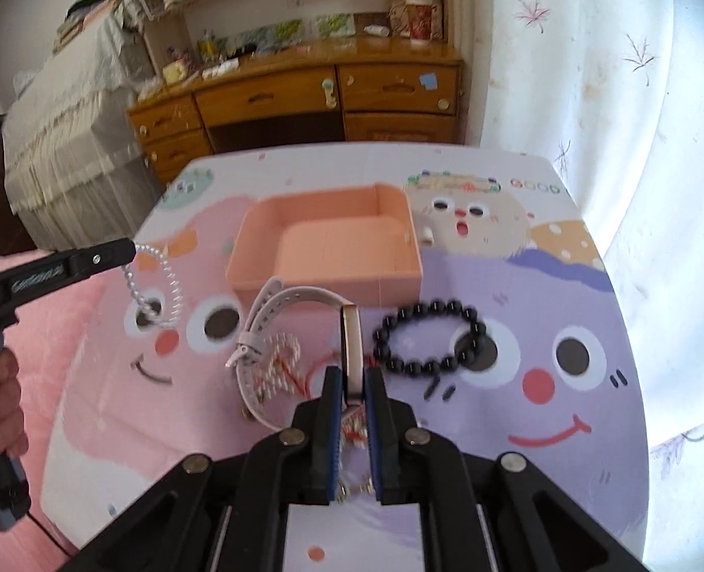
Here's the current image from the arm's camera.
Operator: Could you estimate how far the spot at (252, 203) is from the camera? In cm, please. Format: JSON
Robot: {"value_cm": 41.5}
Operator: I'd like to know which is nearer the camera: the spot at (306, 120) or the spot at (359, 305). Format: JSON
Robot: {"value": "spot at (359, 305)"}
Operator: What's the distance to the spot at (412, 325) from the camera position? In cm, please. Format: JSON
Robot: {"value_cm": 27.7}
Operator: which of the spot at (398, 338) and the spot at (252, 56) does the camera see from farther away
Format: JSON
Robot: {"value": "spot at (252, 56)"}
